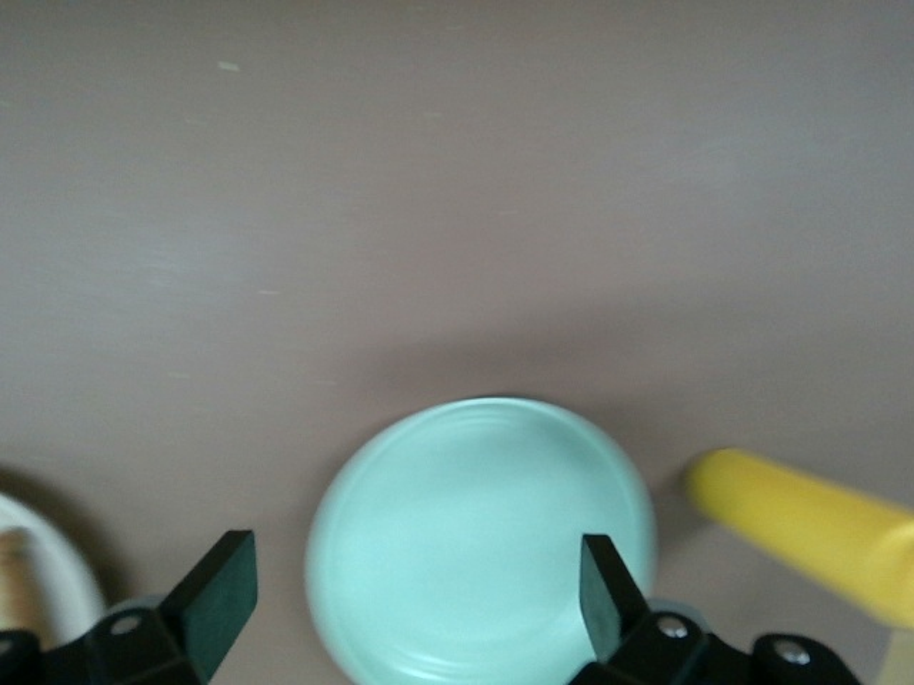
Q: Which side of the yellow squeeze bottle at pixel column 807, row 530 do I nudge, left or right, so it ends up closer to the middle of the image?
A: right
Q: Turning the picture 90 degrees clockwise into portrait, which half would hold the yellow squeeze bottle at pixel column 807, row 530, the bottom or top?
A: bottom
